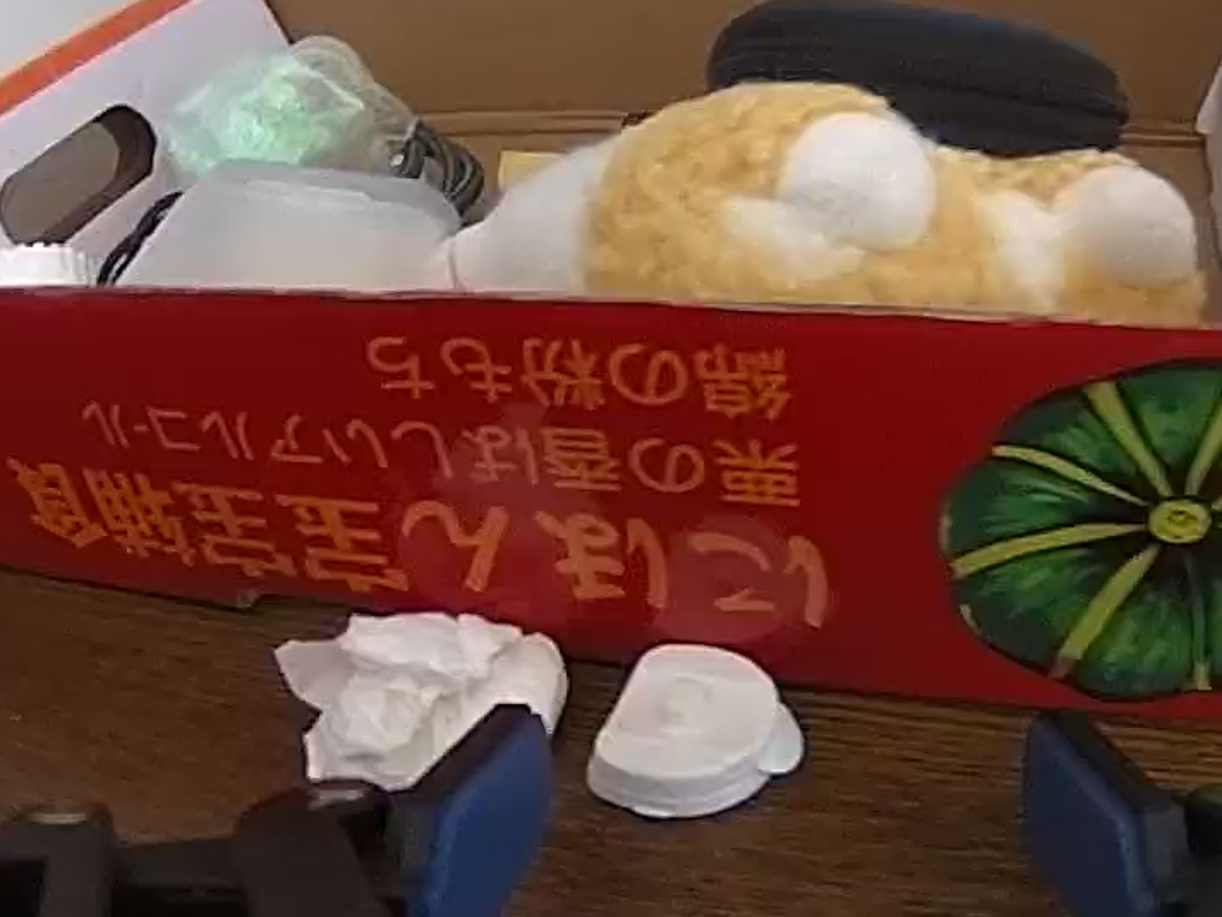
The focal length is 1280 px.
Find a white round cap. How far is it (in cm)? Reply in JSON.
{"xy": [692, 732], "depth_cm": 17.4}
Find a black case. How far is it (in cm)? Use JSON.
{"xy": [922, 55], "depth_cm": 19.2}
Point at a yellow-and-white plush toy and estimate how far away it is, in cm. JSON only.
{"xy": [874, 220], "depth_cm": 15.9}
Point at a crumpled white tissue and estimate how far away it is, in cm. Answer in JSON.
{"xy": [417, 682], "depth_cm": 16.9}
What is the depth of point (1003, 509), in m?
0.159
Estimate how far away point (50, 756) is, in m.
0.184
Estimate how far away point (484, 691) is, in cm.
17.4
